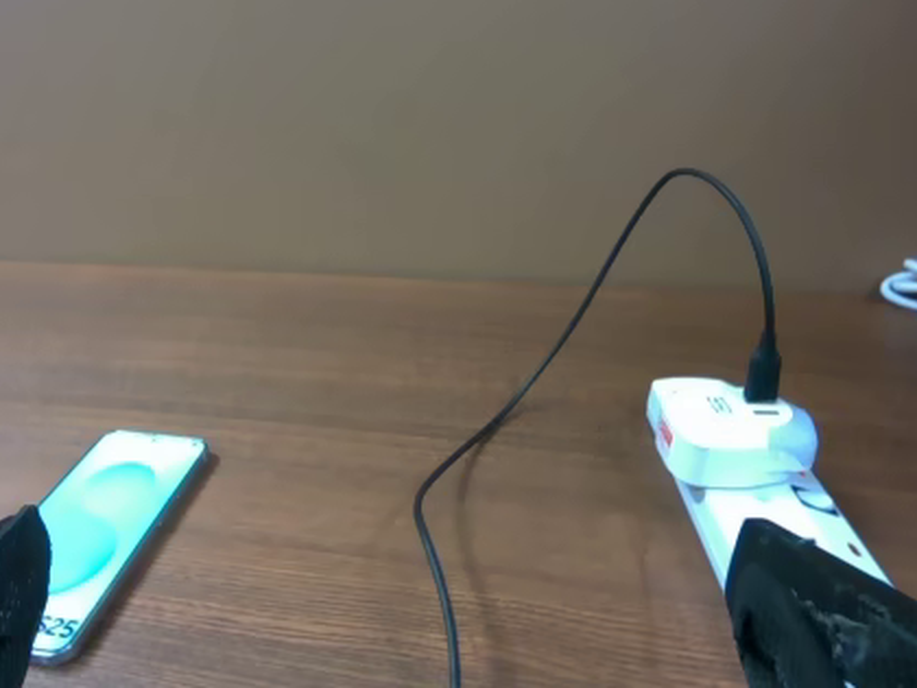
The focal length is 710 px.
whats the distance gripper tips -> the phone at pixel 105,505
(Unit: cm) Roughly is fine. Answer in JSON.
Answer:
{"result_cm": 32}
